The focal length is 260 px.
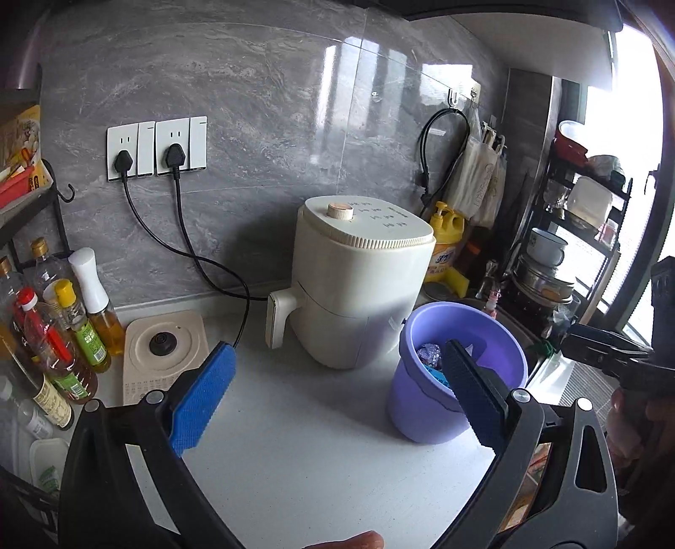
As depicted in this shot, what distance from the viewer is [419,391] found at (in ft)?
0.907

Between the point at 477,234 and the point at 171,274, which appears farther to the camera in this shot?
the point at 477,234

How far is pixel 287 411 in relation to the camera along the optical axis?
0.357 metres

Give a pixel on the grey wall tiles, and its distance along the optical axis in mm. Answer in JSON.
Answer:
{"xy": [338, 85], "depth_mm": 390}

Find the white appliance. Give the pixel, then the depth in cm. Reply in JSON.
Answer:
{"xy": [363, 292], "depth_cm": 35.0}

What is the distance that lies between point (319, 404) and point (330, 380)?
0.174ft

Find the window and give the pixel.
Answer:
(612, 139)

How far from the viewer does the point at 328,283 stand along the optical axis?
35.9 cm

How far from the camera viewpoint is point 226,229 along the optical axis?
0.443m

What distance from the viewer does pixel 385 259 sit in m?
0.331

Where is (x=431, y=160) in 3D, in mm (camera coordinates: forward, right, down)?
(590, 243, -282)

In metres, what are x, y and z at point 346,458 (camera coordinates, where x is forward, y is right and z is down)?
(0.301, 0.013, 0.269)

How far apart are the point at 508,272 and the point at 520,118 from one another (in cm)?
52.2

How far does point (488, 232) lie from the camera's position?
739 millimetres

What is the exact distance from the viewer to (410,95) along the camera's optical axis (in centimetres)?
46.5

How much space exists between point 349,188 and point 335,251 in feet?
0.816

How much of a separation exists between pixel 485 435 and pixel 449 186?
0.688m

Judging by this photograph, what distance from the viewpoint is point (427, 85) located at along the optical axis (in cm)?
46.6

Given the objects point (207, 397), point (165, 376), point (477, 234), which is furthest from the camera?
point (477, 234)

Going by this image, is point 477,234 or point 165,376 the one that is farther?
point 477,234
